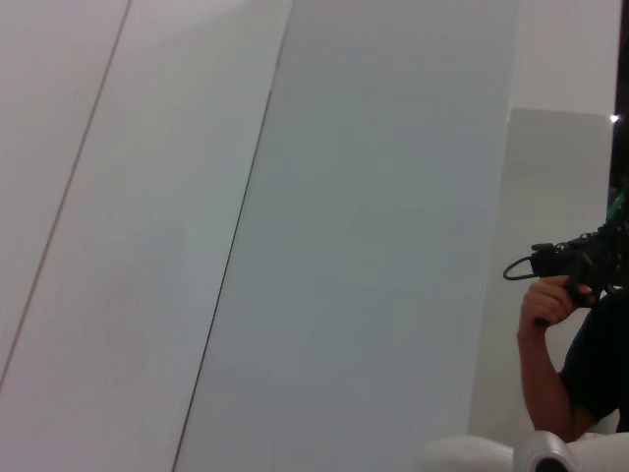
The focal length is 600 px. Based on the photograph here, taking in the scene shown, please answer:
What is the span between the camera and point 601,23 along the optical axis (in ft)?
6.005

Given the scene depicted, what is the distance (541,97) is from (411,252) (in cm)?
119.4

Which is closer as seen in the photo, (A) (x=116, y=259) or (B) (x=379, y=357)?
(A) (x=116, y=259)

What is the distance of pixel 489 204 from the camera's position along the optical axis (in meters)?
0.846

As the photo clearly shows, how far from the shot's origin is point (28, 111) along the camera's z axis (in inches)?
19.20

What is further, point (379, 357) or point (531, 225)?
point (531, 225)

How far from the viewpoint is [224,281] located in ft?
2.900

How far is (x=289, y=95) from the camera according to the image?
937 mm

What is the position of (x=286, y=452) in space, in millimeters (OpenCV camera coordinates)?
(-29, 288, 810)

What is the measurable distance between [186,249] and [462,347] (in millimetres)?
387

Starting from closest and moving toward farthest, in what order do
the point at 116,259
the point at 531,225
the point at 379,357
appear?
the point at 116,259, the point at 379,357, the point at 531,225

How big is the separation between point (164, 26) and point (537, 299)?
60.3 centimetres

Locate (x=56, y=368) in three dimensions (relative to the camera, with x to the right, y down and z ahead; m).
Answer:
(-0.240, 0.124, 0.577)

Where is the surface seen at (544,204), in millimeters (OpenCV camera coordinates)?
(688, -101, 1753)

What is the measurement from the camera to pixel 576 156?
176.8 centimetres

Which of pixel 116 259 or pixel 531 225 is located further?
pixel 531 225

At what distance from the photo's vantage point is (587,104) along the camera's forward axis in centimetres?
178.2

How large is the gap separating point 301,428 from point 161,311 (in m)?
0.250

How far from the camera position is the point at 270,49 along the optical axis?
0.924m

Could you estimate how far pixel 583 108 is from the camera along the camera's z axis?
178.2 centimetres

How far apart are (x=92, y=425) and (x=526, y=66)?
5.429 feet

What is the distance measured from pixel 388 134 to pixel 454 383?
1.209 feet

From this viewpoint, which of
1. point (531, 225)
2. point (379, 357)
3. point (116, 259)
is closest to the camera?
point (116, 259)
